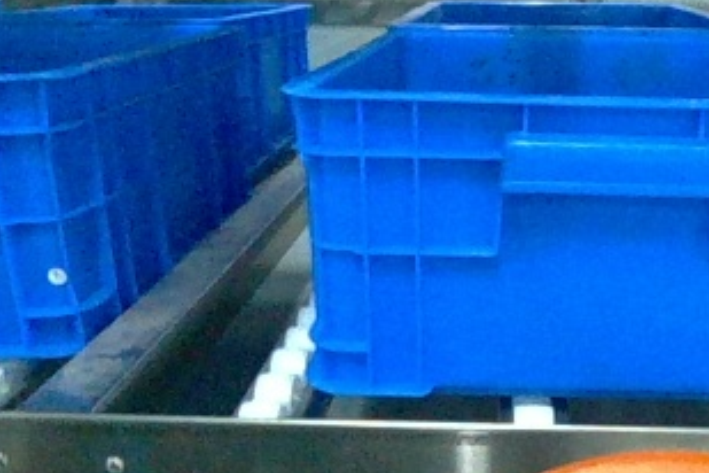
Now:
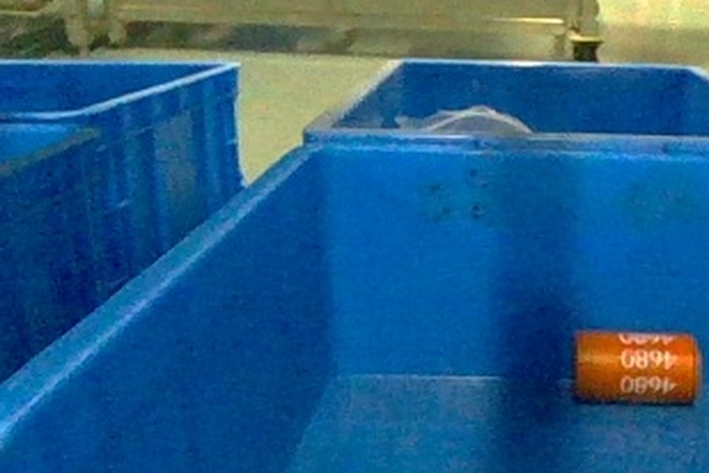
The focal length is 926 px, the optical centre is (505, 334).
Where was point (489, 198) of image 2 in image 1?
[520, 69]
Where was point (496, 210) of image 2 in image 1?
[525, 77]
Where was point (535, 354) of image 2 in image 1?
hidden
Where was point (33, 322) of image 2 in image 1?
[209, 150]
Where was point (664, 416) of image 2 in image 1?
hidden
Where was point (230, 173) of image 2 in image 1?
hidden
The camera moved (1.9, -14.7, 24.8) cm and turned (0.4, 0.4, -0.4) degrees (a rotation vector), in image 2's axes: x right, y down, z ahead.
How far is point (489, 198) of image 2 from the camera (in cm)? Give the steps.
Match in image 1: (520, 69)
Lens distortion: small
With the camera's turn undone = (520, 69) rotated by (-0.4, -0.4, 0.4) degrees = (515, 76)
Shift in y = 76 − 198 = -122 px
Pixels from centre = 76 − 334 = -258 px
Depth = (focal length × move down − pixels from centre × move ahead) / shift = (926 × (-14.7) − (-258) × 24.8) / (-122) = (-13612.2 − (-6398.4)) / (-122) = -7213.8 / (-122) = 59.1 cm
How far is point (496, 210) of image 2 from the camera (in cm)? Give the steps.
Match in image 1: (525, 77)
Lens distortion: small
With the camera's turn undone = (525, 77) rotated by (-0.4, -0.4, 0.4) degrees = (520, 84)
Shift in y = 84 − 210 = -126 px
Pixels from centre = 84 − 334 = -250 px
Depth = (focal length × move down − pixels from centre × move ahead) / shift = (926 × (-14.7) − (-250) × 24.8) / (-126) = (-13612.2 − (-6200)) / (-126) = -7412.2 / (-126) = 58.8 cm
